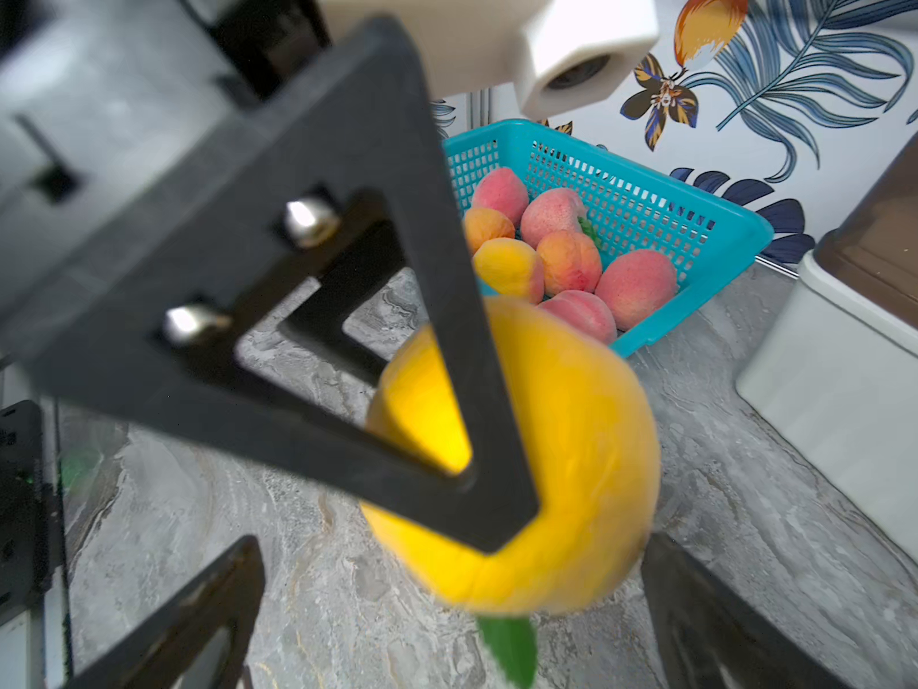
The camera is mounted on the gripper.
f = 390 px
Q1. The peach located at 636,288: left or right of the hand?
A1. Right

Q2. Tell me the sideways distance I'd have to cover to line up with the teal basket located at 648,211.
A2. 20.8 centimeters to the right

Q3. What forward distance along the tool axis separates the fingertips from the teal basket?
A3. 37.7 centimeters

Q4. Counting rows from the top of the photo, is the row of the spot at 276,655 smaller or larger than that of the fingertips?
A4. Larger

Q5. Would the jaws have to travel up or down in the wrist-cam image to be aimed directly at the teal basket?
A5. Up

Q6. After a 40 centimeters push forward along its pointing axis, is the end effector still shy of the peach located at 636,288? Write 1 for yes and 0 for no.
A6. 0

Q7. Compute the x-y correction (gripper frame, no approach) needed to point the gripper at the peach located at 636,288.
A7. 16.0 centimeters to the right, then 3.1 centimeters down

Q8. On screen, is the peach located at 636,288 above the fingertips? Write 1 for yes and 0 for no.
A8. 1

